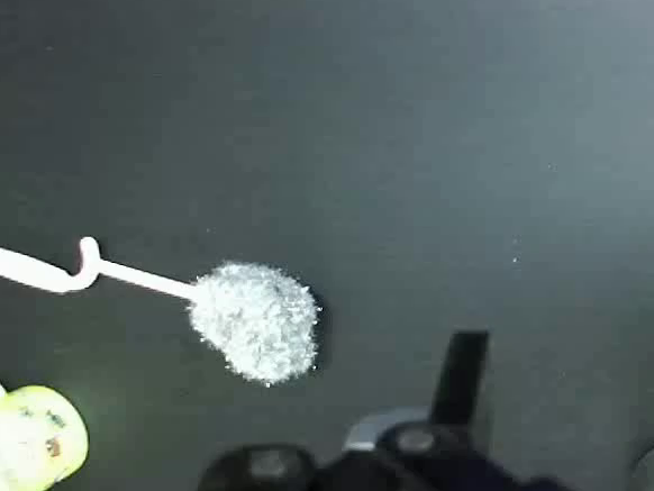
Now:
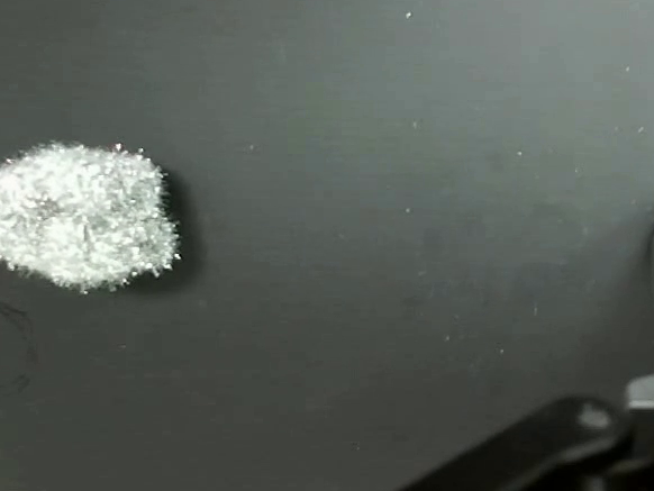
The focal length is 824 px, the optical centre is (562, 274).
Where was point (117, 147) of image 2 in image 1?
[293, 280]
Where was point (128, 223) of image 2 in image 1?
[288, 346]
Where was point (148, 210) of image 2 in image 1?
[303, 337]
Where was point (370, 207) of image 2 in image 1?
hidden
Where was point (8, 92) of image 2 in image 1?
[231, 213]
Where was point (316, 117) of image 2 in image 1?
[432, 303]
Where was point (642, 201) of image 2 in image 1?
[638, 436]
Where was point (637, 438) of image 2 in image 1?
on the gripper
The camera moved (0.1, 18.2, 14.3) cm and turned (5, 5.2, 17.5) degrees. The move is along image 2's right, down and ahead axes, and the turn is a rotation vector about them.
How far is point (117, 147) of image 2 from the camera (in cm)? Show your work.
Same point in image 1: (293, 280)
Lens distortion: small
Corrected for the turn = (293, 280) rotated by (-5, -5.2, -17.5) degrees = (232, 449)
Disparity in y = 449 - 147 = 302 px
Pixels from centre = 449 - 274 = 175 px
Depth = (focal length · move down - pixels from centre · move ahead) / disparity = (824 · 18.2 - 175 · 14.3) / 302 = (14996.8 - 2502.5) / 302 = 12494.3 / 302 = 41.4 cm
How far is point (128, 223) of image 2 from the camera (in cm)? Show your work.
Same point in image 1: (288, 346)
Lens distortion: small
Corrected for the turn = (288, 346) rotated by (-5, -5.2, -17.5) degrees = (246, 517)
Disparity in y = 517 - 223 = 294 px
Pixels from centre = 517 - 274 = 243 px
Depth = (focal length · move down - pixels from centre · move ahead) / disparity = (824 · 18.2 - 243 · 14.3) / 294 = (14996.8 - 3474.9) / 294 = 11521.9 / 294 = 39.2 cm
